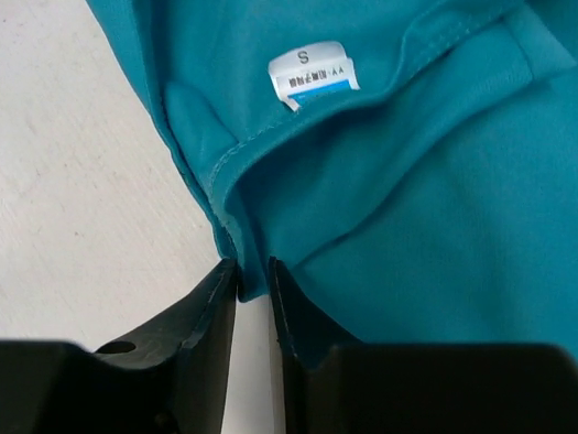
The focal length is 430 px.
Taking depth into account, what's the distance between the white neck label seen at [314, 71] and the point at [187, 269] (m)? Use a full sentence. The segment joining the white neck label seen at [314, 71] and the point at [187, 269] has a length of 0.103 m.
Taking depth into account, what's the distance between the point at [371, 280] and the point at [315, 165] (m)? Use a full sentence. The segment joining the point at [371, 280] and the point at [315, 165] has a length of 0.049 m.
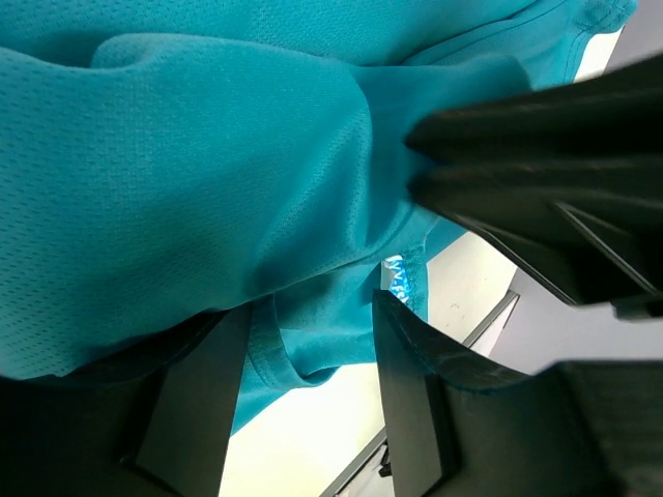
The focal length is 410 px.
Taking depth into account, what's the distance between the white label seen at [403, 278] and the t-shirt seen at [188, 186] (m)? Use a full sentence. The segment joining the white label seen at [403, 278] and the t-shirt seen at [188, 186] has a length of 0.133 m.
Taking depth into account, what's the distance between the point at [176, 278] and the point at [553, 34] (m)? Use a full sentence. The segment joining the point at [176, 278] and the point at [553, 34] has a length of 0.258 m.
